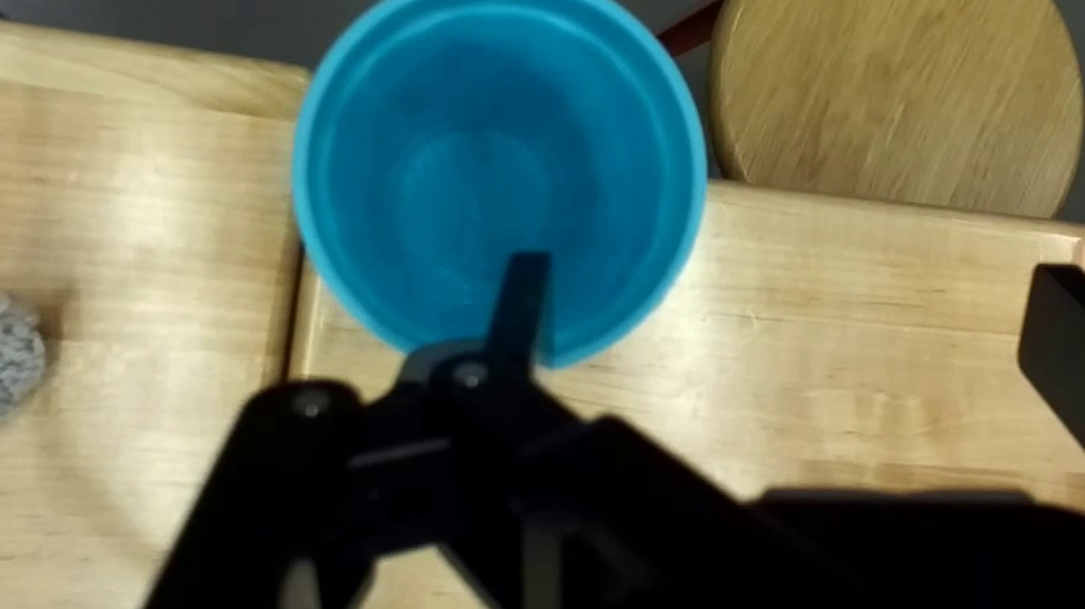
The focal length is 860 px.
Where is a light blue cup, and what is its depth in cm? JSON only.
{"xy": [469, 128], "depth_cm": 26.6}
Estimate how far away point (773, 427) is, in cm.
32.4
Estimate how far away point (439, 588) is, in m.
0.295
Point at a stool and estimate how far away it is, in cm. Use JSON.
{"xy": [900, 57], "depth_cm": 70.3}
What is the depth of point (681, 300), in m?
0.321
